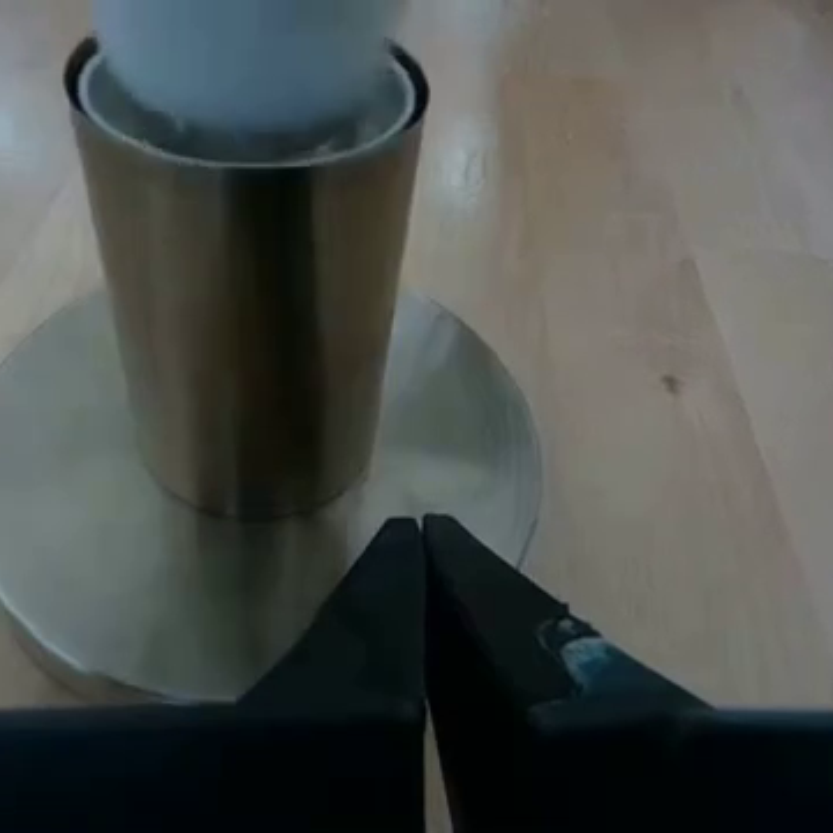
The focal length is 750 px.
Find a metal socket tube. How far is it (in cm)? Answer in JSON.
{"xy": [251, 244], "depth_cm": 8.7}
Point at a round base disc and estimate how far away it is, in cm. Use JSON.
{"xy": [158, 593], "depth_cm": 11.5}
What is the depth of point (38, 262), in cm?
18.0
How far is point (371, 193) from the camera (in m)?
0.090
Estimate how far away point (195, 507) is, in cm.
12.6
